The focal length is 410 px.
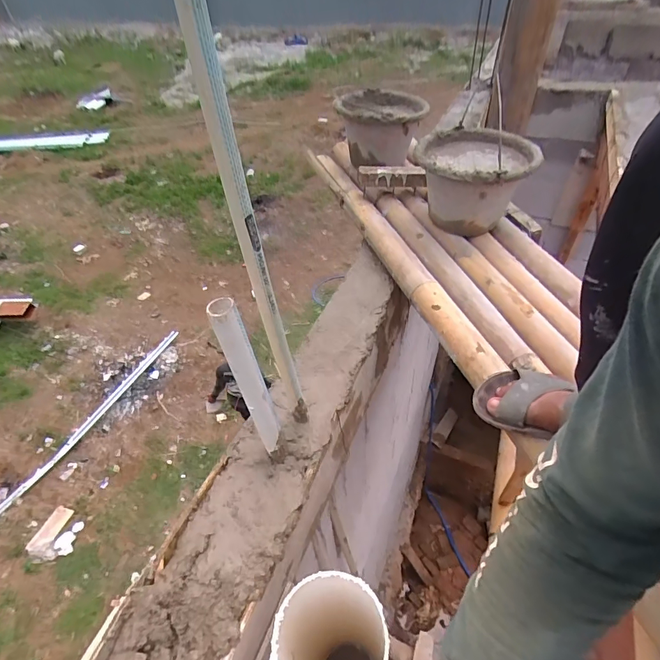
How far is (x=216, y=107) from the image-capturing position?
329 millimetres

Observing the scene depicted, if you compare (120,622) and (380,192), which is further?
(380,192)

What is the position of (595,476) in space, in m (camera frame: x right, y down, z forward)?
(0.177, 0.097, 0.271)

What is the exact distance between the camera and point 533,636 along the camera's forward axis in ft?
0.960

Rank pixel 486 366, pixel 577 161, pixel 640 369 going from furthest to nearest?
pixel 577 161 → pixel 486 366 → pixel 640 369

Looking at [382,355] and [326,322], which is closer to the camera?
[326,322]

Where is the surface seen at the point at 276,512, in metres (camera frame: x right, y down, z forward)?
(-0.076, 0.260, 0.582)

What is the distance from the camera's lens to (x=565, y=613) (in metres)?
0.294

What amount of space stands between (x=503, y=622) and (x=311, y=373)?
0.495 metres

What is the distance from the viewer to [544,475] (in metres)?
0.314

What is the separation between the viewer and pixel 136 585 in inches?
20.28

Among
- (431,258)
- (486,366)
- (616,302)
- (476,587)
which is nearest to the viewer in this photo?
(476,587)

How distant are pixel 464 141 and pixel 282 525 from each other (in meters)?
0.879

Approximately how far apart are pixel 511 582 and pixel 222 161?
1.365 feet

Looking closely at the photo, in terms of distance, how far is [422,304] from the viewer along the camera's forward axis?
2.633ft

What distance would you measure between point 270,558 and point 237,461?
14.9 centimetres

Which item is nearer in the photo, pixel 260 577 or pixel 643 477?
pixel 643 477

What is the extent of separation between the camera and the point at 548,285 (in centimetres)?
82.7

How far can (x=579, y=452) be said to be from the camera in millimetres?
284

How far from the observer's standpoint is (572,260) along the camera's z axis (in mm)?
2218

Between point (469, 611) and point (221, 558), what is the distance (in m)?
0.340

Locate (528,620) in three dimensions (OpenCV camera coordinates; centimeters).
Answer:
(14.3, 21.0, 29.5)

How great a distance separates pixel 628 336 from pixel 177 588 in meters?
0.554
